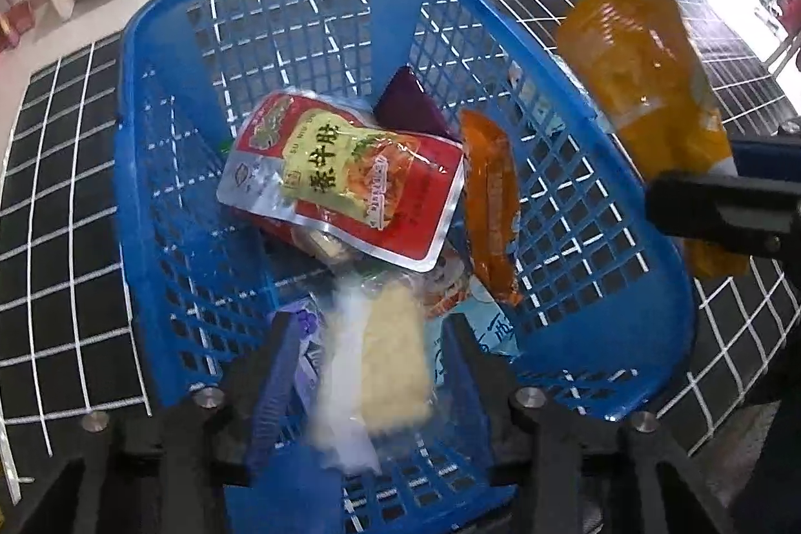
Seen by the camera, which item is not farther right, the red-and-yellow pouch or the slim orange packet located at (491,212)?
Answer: the red-and-yellow pouch
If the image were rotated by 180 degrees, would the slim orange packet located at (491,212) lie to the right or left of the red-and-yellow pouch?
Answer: left
